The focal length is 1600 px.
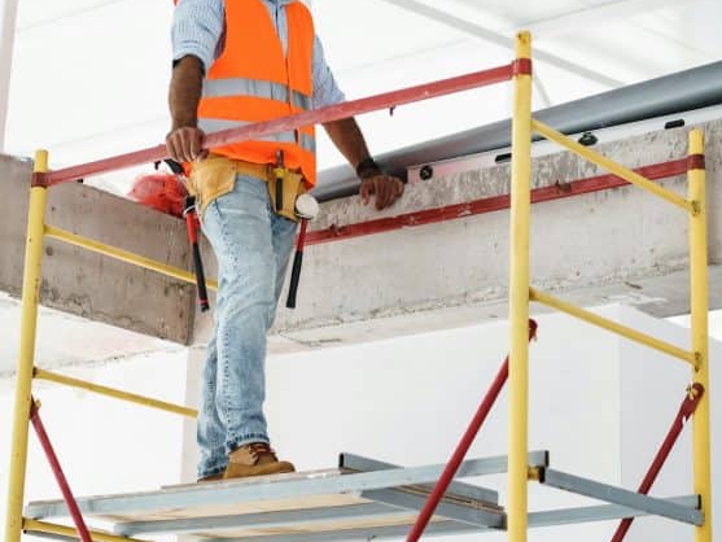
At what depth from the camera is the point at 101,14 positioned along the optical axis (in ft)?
40.0

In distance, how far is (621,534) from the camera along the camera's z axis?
20.4 ft

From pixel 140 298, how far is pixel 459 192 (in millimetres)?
1924

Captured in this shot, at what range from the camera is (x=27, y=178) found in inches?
321

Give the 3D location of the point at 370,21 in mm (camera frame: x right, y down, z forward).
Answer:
(70, -1926, 12343)

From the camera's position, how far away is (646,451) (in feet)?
30.3

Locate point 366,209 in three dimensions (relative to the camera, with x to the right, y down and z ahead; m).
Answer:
(0.03, -0.32, 8.35)

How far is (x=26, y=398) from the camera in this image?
273 inches

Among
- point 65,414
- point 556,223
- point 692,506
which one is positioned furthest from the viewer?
point 65,414

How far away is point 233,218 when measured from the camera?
259 inches

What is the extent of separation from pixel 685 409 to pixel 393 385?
383 centimetres

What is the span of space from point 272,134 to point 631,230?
2022 mm

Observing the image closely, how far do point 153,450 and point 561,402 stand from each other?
96.2 inches

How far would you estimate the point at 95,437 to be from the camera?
1011cm

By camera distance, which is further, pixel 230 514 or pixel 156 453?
pixel 156 453

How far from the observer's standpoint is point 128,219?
28.3ft

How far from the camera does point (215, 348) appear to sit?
658 cm

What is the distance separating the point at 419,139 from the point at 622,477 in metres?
6.29

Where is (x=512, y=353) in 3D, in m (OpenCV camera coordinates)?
(0.50, 0.27, 5.31)

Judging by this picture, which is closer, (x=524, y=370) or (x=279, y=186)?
(x=524, y=370)

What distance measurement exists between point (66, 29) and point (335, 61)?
216cm

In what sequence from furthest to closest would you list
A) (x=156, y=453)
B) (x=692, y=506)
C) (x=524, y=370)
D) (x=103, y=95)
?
1. (x=103, y=95)
2. (x=156, y=453)
3. (x=692, y=506)
4. (x=524, y=370)
